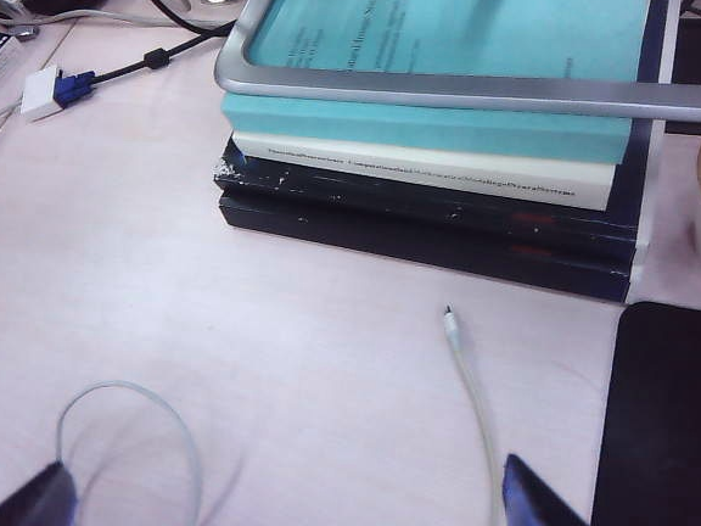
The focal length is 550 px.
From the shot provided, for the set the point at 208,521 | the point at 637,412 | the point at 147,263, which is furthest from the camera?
the point at 147,263

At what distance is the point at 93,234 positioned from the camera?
1.569ft

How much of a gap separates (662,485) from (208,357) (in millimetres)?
286

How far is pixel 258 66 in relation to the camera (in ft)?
1.22

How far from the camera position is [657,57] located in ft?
1.15

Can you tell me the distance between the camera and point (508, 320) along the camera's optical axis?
35.5 centimetres

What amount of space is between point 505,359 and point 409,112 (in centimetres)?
16.2

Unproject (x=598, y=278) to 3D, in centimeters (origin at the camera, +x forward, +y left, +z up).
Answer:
(33.3, -14.7, -0.9)

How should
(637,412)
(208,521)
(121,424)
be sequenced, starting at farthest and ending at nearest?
1. (121,424)
2. (208,521)
3. (637,412)

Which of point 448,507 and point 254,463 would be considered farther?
point 254,463

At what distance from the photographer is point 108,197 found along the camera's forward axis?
0.49 m

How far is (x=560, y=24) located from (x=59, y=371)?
42.0 cm

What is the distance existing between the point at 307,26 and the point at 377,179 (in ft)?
0.40

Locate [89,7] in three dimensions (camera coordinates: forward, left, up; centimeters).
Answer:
(64.8, 30.9, 30.2)

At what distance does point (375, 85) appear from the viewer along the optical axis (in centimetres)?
33.6

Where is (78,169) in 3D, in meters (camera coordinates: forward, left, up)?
(0.522, 0.257, 0.088)

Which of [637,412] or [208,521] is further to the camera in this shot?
[208,521]

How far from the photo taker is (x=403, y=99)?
33.0cm

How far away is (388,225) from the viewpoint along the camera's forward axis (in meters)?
0.38

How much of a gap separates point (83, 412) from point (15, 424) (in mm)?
56

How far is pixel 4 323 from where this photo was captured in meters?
0.45

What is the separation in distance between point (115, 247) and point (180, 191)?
0.07 m

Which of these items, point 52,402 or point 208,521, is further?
point 52,402
